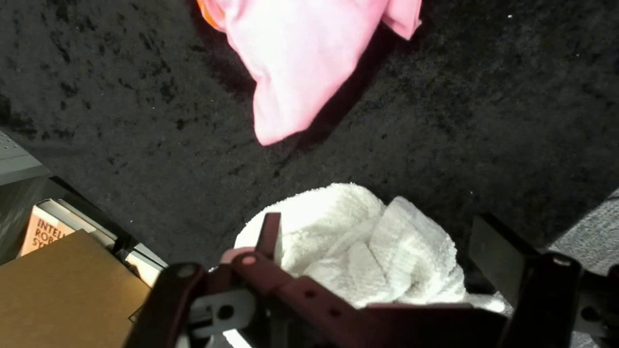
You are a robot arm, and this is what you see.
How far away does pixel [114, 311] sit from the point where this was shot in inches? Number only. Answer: 26.0
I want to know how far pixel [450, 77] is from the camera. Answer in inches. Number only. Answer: 8.2
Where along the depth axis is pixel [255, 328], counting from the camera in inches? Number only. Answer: 4.5
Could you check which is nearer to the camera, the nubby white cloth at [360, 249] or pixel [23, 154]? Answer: nubby white cloth at [360, 249]
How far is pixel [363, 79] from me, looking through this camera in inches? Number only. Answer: 8.7
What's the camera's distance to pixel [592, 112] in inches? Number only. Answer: 7.7
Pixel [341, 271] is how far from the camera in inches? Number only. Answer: 6.6
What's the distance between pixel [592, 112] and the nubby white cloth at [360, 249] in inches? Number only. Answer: 5.9
